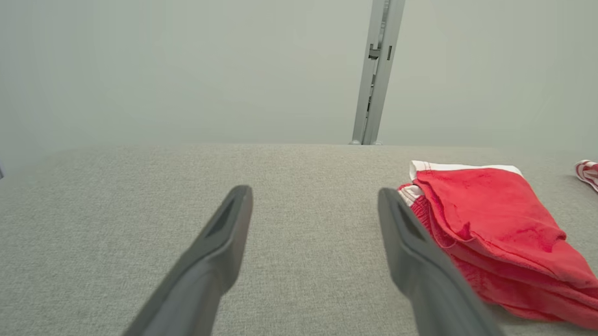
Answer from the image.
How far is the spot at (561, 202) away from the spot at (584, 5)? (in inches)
28.6 in
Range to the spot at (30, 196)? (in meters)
0.361 m
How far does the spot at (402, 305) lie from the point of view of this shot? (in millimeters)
247 mm
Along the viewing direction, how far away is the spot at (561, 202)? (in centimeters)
40.2 cm
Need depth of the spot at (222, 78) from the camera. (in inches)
31.8 in
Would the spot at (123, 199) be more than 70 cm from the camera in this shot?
no
